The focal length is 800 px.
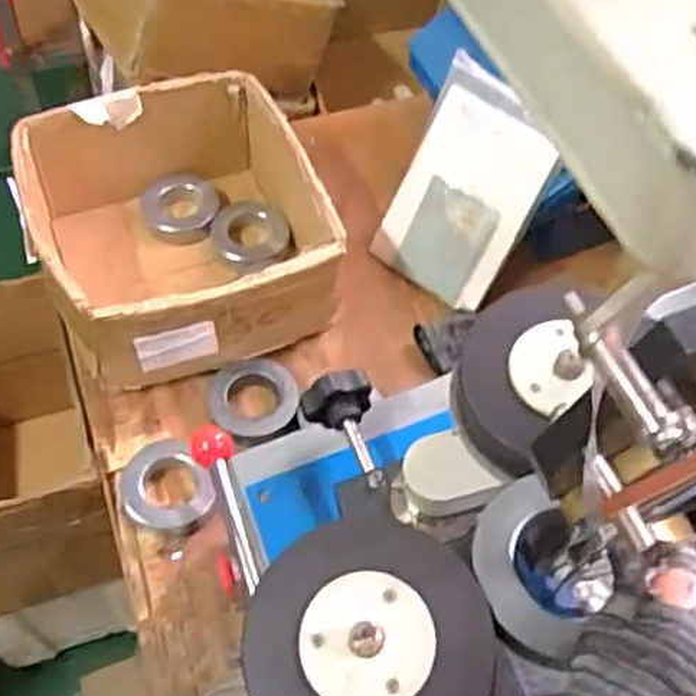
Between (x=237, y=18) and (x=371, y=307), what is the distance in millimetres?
470

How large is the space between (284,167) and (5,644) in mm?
862

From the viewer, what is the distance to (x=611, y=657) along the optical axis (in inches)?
14.72

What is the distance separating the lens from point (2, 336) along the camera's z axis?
1.073 m

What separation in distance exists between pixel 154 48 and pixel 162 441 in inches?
24.06

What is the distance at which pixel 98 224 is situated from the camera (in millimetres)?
1093

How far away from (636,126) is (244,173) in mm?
1039

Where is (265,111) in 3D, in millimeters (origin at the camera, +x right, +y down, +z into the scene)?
(-106, -306, 1026)

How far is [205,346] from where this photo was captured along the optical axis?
3.019ft

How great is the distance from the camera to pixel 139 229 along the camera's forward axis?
1.083 metres

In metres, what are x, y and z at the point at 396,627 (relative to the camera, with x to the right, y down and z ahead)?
(0.026, 0.149, 0.427)

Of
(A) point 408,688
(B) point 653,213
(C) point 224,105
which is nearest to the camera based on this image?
(B) point 653,213

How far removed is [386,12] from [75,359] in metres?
0.999

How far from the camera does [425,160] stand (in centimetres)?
105.2

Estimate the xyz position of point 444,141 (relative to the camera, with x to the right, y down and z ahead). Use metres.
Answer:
(0.126, -0.269, 1.039)

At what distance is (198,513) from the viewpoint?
33.75 inches

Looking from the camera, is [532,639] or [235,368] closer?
[532,639]

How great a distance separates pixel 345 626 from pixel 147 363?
0.554 m

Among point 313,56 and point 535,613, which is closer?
point 535,613

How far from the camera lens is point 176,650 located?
0.808 metres

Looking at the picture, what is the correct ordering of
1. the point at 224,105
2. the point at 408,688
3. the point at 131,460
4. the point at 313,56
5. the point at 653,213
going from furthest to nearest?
1. the point at 313,56
2. the point at 224,105
3. the point at 131,460
4. the point at 408,688
5. the point at 653,213

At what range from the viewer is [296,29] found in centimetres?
118.8

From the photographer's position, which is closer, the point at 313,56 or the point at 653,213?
the point at 653,213
